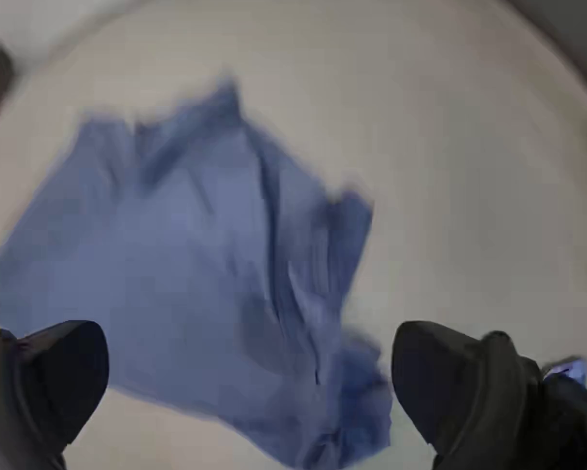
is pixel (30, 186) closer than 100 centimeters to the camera yes
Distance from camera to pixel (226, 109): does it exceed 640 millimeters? no
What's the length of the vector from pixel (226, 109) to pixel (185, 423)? 43.4 centimeters
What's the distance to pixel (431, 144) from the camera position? 30.8 centimeters
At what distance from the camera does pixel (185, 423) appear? 22.4 centimeters
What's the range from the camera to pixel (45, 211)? 39.1 centimeters
